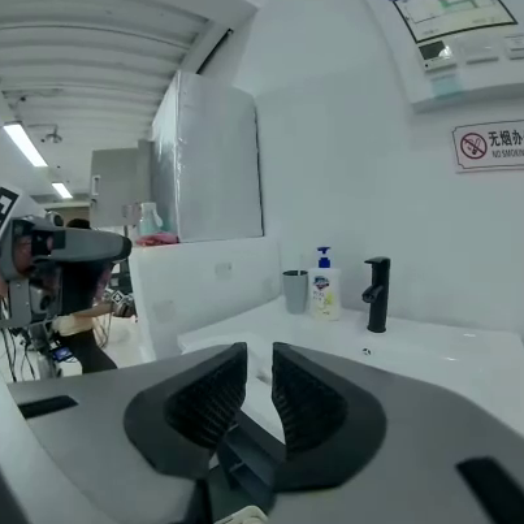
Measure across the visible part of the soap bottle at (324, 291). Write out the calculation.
Real span ≈ 19.7 cm
Endpoints: (324, 247), (324, 319)
Span in pixels = 319 − 247 = 72 px
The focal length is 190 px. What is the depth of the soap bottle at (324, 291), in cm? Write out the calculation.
Depth = focal length × real span / span in pixels = 190 × 19.7 / 72 = 52.0 cm
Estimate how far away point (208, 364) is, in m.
0.079
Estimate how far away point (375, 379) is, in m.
0.065
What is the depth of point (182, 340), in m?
0.428
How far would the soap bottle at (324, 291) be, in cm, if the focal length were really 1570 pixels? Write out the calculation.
Depth = focal length × real span / span in pixels = 1570 × 19.7 / 72 = 429.6 cm
